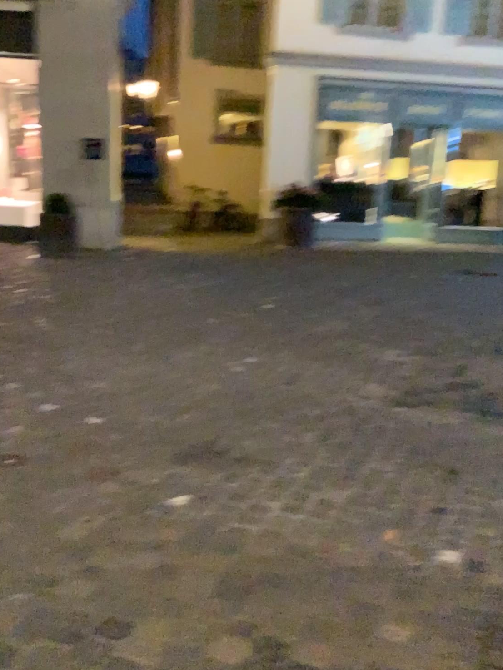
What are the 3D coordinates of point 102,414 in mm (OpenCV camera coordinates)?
(-761, 409, 3718)

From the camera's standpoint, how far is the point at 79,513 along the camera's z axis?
2.70m

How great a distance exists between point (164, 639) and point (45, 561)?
0.56 m

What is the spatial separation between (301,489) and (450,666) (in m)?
1.09

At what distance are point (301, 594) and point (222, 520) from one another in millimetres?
523

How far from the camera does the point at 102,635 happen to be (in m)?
2.05

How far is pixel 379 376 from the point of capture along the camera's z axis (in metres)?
4.69

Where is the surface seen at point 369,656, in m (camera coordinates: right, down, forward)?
(0.32, 0.89, 2.02)

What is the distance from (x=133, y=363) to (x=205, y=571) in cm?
241

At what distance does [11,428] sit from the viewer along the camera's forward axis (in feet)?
11.4

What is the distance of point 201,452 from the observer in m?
3.33

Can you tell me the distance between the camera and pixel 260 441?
11.5 feet

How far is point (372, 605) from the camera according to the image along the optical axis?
88.3 inches

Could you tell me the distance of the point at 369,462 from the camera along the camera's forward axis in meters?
3.34

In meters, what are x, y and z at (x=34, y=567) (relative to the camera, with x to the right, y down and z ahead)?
(-0.70, 0.75, 2.35)

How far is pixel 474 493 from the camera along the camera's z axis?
3070mm
